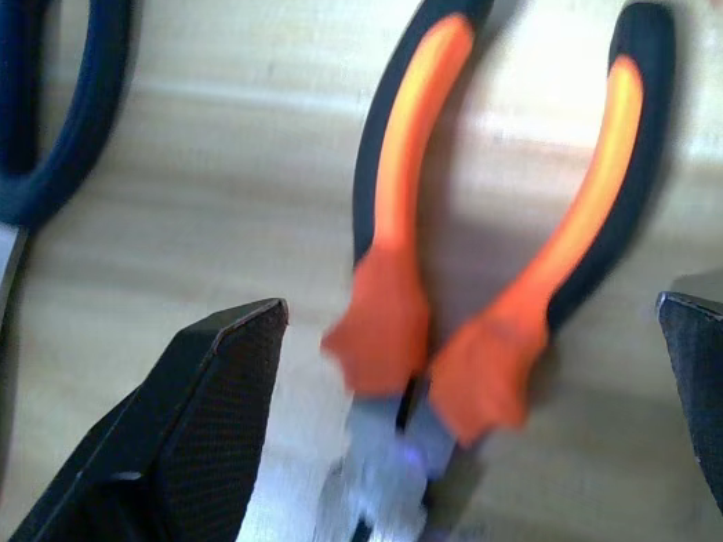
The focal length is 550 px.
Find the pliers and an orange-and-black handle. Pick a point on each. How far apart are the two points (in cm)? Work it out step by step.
Pliers: pixel (417, 407), depth ≈ 10.4 cm
Orange-and-black handle: pixel (480, 368), depth ≈ 10.0 cm
Gap in the image plane ≈ 1.4 cm
Depth gap = 10.4 - 10.0 = 0.4 cm
Total distance = √(gap in the image plane² + depth gap²) = √(1.4² + 0.4²) = 1.5 cm
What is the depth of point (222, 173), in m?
0.139
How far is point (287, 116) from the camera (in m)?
0.135
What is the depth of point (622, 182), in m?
0.102
